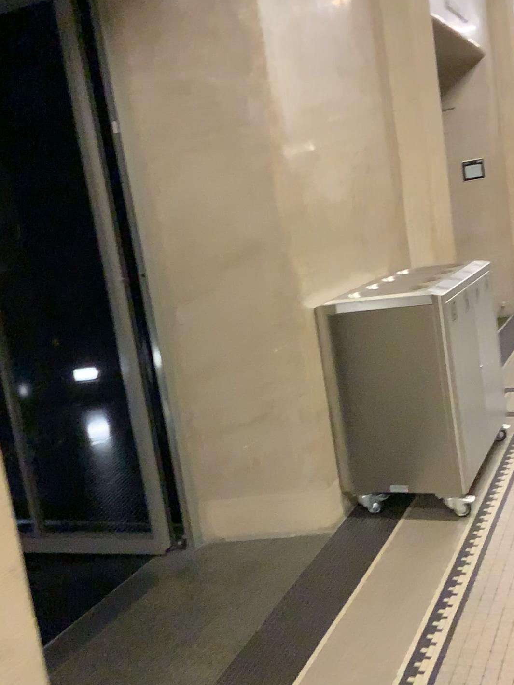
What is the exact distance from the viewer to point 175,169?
3.27 m

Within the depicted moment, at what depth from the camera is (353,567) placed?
10.1 feet

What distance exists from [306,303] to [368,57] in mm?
1895

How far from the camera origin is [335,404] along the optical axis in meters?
3.46

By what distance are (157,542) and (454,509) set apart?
1352mm

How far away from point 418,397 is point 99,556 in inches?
63.7

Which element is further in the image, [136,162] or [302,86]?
[302,86]

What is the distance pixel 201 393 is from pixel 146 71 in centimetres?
139

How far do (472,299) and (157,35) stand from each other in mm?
2004

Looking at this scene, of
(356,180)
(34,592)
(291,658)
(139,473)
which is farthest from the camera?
(356,180)

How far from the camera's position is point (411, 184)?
4.81 metres

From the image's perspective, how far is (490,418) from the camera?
4283mm

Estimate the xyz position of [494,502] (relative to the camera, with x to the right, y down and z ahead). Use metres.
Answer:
(1.08, 0.72, 3.49)

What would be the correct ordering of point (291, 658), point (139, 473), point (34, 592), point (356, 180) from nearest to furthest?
point (291, 658)
point (34, 592)
point (139, 473)
point (356, 180)

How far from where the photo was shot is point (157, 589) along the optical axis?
10.4 feet

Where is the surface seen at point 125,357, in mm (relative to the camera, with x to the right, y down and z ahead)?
(-576, 66, 3378)

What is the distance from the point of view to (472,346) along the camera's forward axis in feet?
13.0

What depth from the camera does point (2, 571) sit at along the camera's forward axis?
5.00ft

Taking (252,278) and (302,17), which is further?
(302,17)

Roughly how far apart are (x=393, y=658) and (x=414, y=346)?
1.32 metres

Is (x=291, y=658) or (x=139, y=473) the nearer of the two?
(x=291, y=658)

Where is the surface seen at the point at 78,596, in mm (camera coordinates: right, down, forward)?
(-737, 1047, 3185)

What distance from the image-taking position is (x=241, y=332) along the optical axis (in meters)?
3.36
